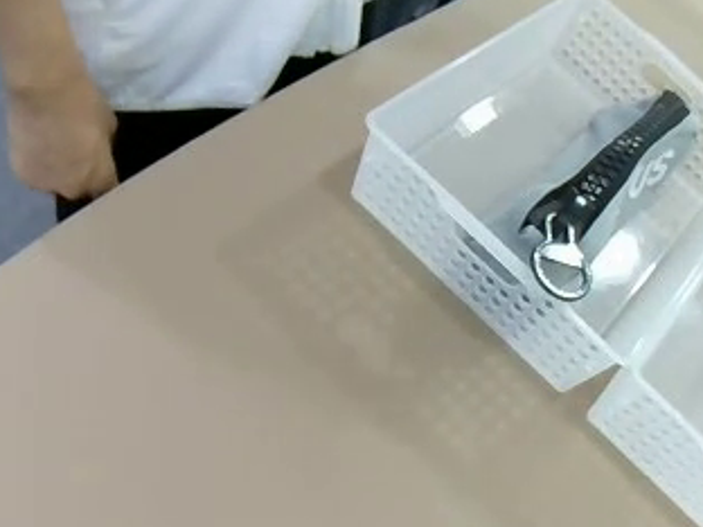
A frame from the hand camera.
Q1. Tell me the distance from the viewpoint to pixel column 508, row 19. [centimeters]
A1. Relative to the camera, pixel column 508, row 19 sits at a depth of 69.6 centimeters.

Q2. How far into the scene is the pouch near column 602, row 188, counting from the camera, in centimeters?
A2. Along the camera's viewing axis, the pouch near column 602, row 188 is 48.9 centimeters out.

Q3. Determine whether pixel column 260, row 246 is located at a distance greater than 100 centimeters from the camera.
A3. no

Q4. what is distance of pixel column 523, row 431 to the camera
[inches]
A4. The camera sees pixel column 523, row 431 at a depth of 19.2 inches.

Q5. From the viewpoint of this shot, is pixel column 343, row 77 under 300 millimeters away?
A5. no

